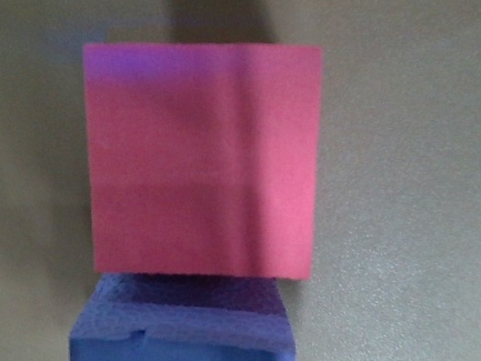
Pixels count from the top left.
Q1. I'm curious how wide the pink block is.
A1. About 2.3 inches

